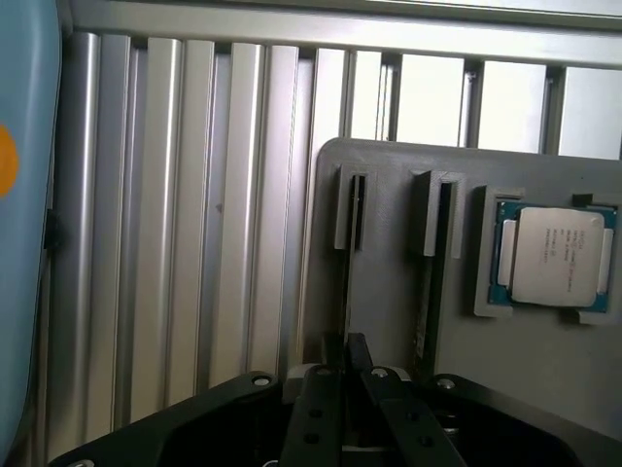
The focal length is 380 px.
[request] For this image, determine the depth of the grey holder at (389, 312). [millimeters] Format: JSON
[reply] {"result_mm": 180}
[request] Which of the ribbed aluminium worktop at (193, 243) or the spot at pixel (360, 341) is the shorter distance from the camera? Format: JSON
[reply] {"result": "spot at pixel (360, 341)"}
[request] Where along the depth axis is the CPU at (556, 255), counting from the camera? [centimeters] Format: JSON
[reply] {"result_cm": 16.3}
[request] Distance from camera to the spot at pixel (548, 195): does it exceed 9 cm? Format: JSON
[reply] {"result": true}
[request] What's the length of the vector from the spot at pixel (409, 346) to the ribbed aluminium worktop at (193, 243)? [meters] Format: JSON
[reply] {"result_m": 0.114}
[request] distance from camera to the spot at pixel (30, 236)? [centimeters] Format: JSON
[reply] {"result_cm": 14.7}
